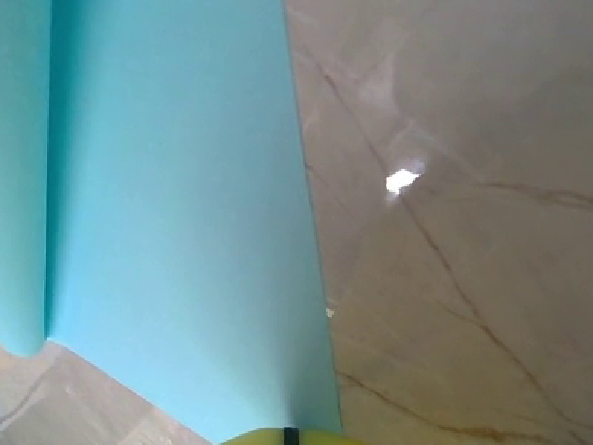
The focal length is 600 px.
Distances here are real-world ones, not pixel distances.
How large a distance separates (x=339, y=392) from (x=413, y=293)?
2.5 centimetres

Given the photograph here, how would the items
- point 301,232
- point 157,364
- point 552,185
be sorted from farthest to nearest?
1. point 157,364
2. point 301,232
3. point 552,185

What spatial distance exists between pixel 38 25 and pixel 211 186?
3.1 cm

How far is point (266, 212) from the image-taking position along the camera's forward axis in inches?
2.69

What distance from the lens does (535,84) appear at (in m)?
0.042

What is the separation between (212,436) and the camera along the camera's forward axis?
11.7 cm

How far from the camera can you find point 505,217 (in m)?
0.049

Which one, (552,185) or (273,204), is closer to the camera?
(552,185)

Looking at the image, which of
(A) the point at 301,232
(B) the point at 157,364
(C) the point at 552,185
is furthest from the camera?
(B) the point at 157,364

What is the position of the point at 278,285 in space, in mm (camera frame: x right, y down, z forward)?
(-2, 8, 75)

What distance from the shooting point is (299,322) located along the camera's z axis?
7.6cm

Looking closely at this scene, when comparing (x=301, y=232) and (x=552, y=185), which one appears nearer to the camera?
(x=552, y=185)

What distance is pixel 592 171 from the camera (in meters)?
0.043

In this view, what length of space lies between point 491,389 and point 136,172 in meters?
0.052

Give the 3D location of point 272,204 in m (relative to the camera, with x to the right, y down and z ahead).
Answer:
(-0.003, -0.002, 0.067)

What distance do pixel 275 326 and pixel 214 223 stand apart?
0.053 feet

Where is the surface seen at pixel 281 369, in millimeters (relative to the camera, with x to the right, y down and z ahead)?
(-2, 21, 85)

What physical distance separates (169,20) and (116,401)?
11.1 centimetres

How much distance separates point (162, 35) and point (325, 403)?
52mm

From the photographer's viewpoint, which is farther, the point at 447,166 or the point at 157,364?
the point at 157,364

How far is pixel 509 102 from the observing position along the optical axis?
4.4 centimetres

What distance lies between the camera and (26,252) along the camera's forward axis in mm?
113

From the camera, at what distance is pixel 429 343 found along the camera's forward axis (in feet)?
0.207
